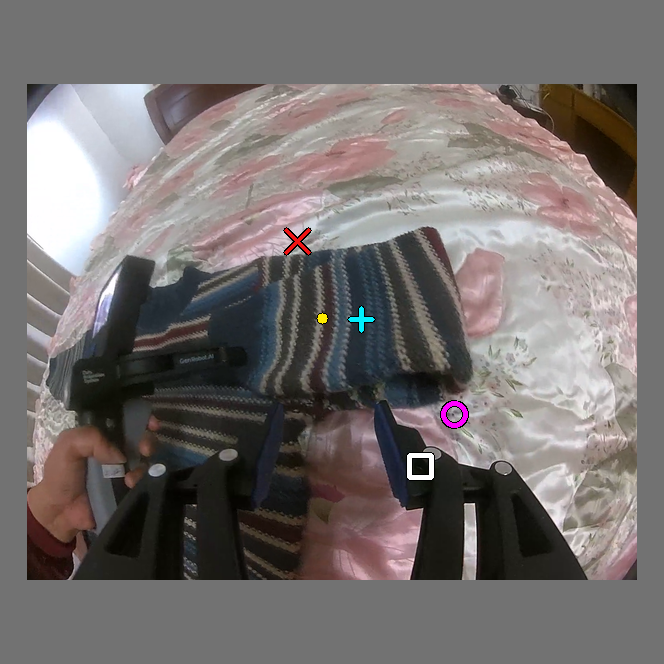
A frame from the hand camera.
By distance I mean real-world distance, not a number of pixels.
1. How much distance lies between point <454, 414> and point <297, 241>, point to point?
256 mm
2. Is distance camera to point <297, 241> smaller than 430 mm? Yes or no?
Yes
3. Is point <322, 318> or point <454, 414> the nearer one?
Point <454, 414>
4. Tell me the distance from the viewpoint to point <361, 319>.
196 mm
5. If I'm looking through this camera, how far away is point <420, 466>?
70 mm
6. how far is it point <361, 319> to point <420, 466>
137 mm
